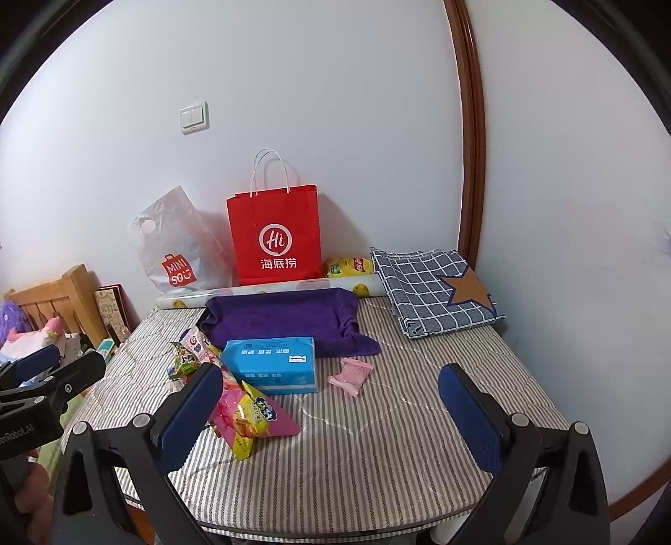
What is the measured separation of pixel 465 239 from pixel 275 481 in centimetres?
80.3

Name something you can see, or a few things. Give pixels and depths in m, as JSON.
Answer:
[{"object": "blue tissue pack", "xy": [272, 365], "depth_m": 0.368}, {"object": "small pink packet", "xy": [351, 374], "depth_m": 0.399}]

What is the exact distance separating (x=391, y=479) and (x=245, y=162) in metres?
0.762

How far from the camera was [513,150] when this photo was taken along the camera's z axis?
0.447m

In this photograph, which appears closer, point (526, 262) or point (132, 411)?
point (132, 411)

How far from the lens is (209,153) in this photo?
0.596 m

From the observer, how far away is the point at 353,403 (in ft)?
1.201

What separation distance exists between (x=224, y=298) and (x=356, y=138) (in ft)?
1.804

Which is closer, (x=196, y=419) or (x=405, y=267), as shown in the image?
(x=196, y=419)

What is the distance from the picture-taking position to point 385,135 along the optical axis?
608mm

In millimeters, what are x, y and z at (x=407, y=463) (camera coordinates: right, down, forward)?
(97, 221, 266)

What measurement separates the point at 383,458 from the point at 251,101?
2.705 ft

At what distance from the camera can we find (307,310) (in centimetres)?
60.4

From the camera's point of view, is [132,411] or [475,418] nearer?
[475,418]

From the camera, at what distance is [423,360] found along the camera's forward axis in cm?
44.1

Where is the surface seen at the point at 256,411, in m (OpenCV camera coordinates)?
(-0.093, 0.150, 0.287)

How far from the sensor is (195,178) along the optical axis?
2.060 feet

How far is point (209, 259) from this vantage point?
0.629 meters
